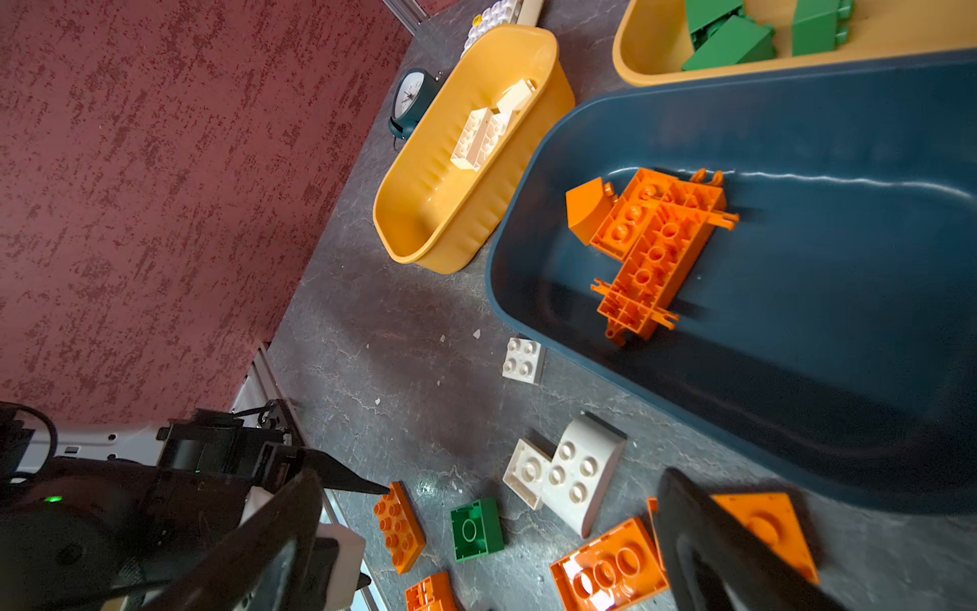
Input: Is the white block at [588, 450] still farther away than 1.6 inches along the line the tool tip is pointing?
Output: Yes
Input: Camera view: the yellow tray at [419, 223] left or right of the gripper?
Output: Left
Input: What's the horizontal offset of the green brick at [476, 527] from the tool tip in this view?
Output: Left: 0.2 inches
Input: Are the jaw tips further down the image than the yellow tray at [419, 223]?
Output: Yes
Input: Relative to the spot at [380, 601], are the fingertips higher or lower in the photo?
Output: Higher
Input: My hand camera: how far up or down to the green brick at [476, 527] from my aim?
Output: Down: 6.3 inches
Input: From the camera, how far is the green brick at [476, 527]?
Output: 9.8 inches
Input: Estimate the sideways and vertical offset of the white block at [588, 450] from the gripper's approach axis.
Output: Right: 2.6 inches, down: 3.5 inches
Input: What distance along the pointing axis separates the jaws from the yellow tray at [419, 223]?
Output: 14.8 inches
